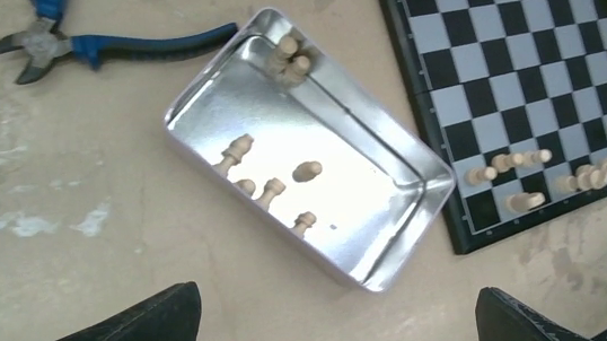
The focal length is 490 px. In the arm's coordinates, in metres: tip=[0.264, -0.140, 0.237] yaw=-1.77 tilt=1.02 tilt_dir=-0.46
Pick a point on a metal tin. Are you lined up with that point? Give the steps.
Metal tin: pixel (341, 133)
Spot straight below the gripper: (228, 283)
Offset right in the picture: about 0.083 m
Offset up in the picture: about 0.121 m
Picture right, in the arm's axes = (cos(yaw), sin(yaw)) = (cos(-1.77), sin(-1.77)) = (-0.198, -0.980)
Picture up, in the arm's axes = (-sin(yaw), cos(yaw)) = (0.980, -0.198)
Move = offset right * picture right + offset up * picture up = 0.083 * (-0.198, -0.980) + 0.121 * (0.980, -0.198) = (0.102, -0.105) m
New position = tip + move = (0.264, -0.140) + (0.102, -0.105) = (0.366, -0.245) m
Length of the move = sqrt(0.102^2 + (-0.105)^2) = 0.146 m
Lined up (within 0.02 m)? 0.146 >= 0.02, so no
